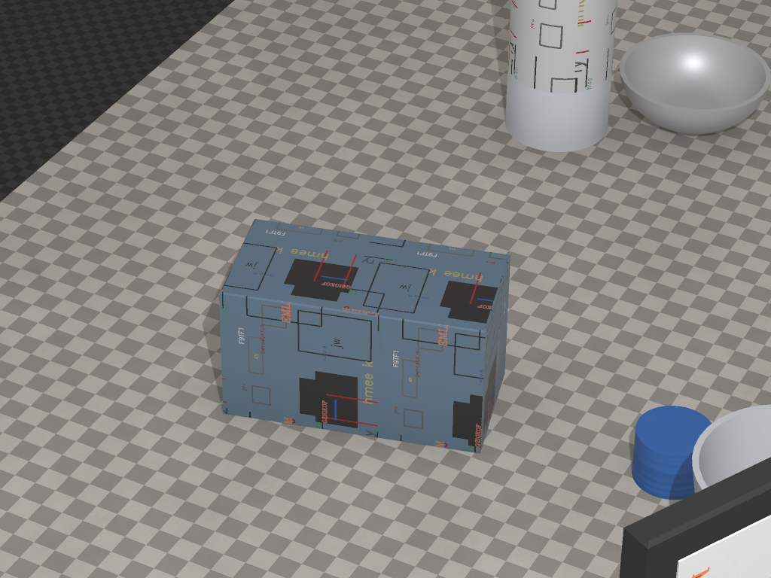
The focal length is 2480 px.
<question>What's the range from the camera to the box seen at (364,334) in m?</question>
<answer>1.18 m from the camera.</answer>
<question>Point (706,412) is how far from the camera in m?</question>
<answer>I'd estimate 1.24 m.</answer>
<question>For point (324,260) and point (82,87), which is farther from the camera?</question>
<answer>Point (82,87) is further away.</answer>
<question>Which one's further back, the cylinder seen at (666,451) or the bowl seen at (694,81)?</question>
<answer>The bowl.</answer>
